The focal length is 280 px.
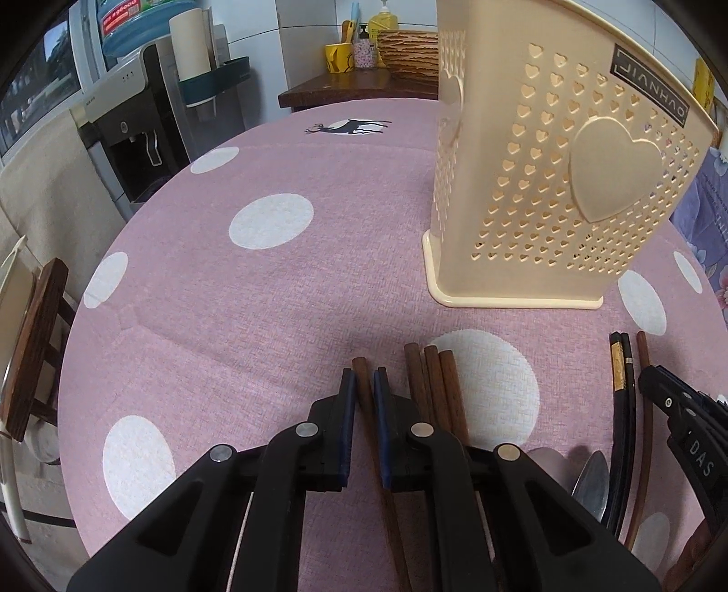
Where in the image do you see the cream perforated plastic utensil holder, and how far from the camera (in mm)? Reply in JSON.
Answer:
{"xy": [546, 181], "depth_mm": 80}

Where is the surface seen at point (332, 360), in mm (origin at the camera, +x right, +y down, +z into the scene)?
(-16, 27, 138)

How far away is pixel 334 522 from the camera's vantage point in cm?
9.3

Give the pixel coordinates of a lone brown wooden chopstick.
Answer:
(361, 371)

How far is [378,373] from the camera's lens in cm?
11.9

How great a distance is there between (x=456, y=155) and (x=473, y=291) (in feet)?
0.254

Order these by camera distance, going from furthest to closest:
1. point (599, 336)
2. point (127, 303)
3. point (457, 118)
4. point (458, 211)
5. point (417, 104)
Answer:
point (417, 104), point (127, 303), point (599, 336), point (458, 211), point (457, 118)

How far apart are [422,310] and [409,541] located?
118 mm

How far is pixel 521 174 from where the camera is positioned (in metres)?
0.080

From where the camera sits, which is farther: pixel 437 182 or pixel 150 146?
pixel 150 146

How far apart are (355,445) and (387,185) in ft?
0.649

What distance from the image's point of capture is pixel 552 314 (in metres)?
0.145

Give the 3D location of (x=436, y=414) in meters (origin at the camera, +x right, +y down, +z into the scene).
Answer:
(0.032, 0.049, 0.116)

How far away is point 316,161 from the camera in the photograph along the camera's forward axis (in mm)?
255

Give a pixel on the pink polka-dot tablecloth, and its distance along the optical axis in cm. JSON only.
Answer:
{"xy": [227, 296], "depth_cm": 16.3}

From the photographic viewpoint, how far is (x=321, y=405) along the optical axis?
0.092 m

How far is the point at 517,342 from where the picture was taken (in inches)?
5.39

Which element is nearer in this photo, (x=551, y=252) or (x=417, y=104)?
(x=551, y=252)

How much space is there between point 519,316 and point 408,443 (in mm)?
112

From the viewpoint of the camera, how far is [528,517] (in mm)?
39
